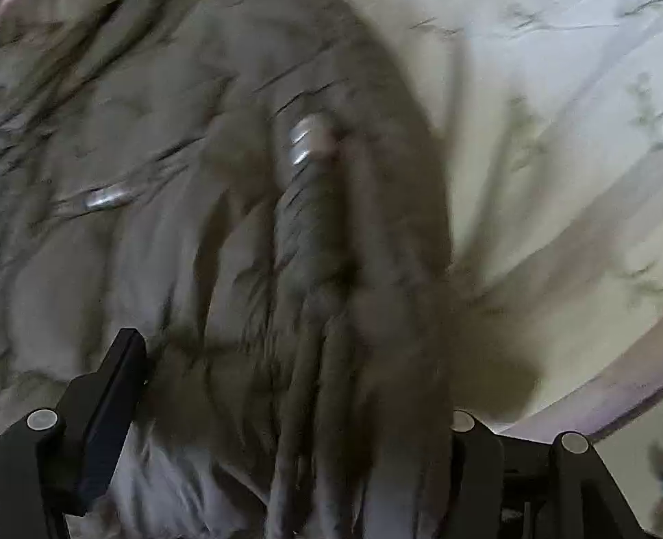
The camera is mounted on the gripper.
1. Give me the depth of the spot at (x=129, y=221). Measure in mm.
158 mm
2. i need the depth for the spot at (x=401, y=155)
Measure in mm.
113 mm
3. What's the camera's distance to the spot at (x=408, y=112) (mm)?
122 mm
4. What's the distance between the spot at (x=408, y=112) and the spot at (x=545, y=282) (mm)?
64 mm
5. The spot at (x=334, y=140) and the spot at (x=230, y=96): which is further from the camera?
the spot at (x=230, y=96)
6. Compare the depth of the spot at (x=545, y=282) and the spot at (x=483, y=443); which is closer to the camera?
the spot at (x=483, y=443)
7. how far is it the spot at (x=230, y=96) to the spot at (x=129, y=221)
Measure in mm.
67 mm
